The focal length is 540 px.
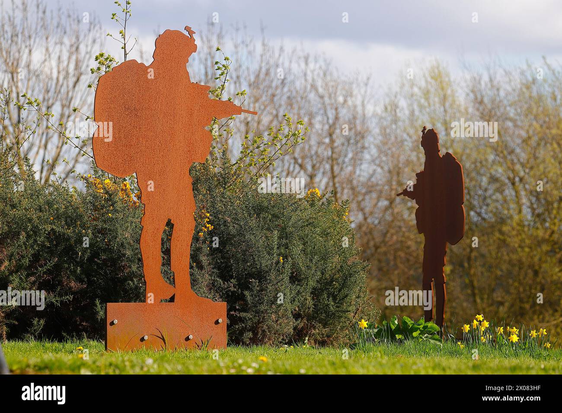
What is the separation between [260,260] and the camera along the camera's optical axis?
23.6ft

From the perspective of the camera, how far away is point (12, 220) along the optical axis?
24.8 ft

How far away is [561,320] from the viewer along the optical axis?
13.9 meters

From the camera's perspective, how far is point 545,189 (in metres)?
14.5

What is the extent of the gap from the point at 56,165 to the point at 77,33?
14.9 ft

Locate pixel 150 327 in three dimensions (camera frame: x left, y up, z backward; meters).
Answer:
(1.41, -1.31, -5.87)

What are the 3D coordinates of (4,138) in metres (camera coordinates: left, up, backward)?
(4.56, 1.11, -8.94)

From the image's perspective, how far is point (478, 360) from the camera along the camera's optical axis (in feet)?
18.0

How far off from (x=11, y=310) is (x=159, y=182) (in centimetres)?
309

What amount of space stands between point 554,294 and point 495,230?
87.0 inches

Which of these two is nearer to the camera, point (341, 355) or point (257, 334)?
point (341, 355)

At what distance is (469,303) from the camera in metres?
15.7

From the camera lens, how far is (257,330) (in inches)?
284

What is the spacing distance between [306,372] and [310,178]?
13280 millimetres

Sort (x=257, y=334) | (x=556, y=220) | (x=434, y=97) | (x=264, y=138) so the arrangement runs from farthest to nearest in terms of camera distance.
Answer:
(x=434, y=97)
(x=556, y=220)
(x=264, y=138)
(x=257, y=334)

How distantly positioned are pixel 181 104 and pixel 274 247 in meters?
2.37

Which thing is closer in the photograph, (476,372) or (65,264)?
(476,372)

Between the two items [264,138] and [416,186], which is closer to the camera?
[416,186]

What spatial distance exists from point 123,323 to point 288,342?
278 cm

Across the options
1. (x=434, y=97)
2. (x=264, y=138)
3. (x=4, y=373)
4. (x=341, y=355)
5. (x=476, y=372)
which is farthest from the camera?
(x=434, y=97)

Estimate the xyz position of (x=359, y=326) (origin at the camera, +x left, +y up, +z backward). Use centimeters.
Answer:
(-109, -167, -753)

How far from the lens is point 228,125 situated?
10.4m
